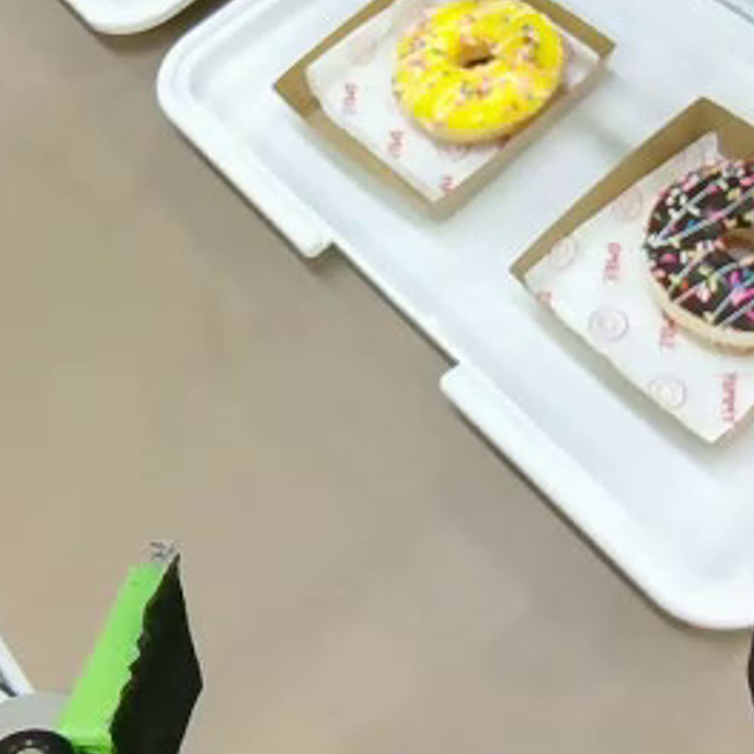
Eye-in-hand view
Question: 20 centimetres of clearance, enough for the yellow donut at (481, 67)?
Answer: yep

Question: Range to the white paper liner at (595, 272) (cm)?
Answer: 50.1 centimetres

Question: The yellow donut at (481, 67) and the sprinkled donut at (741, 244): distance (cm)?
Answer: 16.8 centimetres

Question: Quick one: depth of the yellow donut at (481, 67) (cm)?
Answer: 53.9 centimetres

